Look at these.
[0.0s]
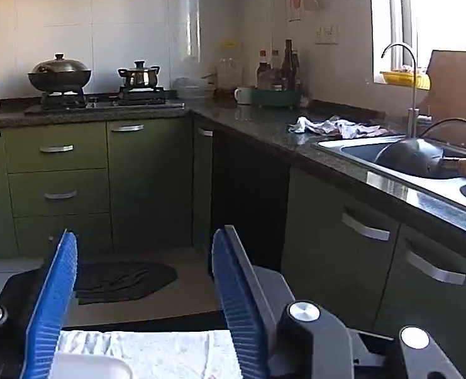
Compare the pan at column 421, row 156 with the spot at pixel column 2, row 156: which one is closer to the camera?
The pan at column 421, row 156
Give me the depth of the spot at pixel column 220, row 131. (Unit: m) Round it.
Approx. 1.4 m
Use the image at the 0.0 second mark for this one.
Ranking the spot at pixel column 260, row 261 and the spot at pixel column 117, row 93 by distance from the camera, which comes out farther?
The spot at pixel column 117, row 93
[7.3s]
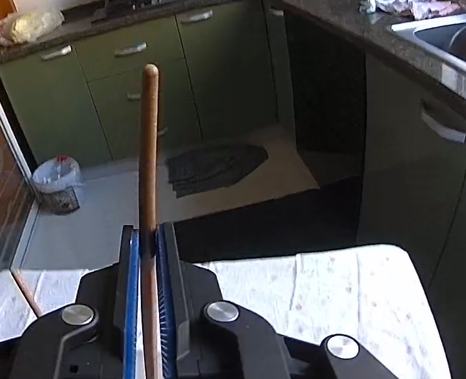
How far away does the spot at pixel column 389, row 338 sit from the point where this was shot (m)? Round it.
Approx. 0.4 m
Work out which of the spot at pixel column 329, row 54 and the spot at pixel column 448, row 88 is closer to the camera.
The spot at pixel column 448, row 88
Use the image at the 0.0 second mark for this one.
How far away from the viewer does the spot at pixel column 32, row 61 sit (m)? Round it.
Approx. 1.9 m
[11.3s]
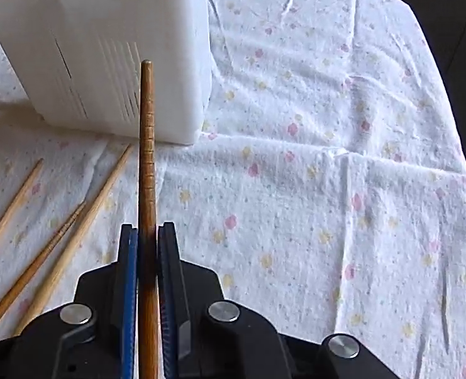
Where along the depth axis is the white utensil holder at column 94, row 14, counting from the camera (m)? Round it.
Approx. 0.2 m
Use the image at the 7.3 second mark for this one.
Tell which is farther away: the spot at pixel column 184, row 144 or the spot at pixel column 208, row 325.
The spot at pixel column 184, row 144
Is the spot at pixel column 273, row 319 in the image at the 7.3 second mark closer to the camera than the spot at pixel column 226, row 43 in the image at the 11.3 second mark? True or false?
False
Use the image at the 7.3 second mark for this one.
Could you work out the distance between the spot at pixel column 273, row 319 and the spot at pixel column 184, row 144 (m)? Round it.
Approx. 1.6 m
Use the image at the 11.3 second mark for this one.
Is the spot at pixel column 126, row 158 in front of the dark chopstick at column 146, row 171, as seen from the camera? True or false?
False
